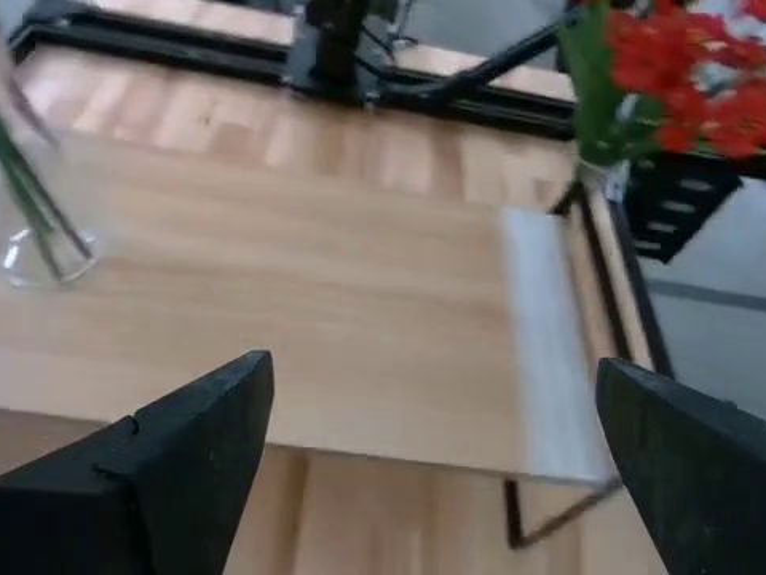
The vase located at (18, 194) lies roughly 9.6 inches from the fingertips.
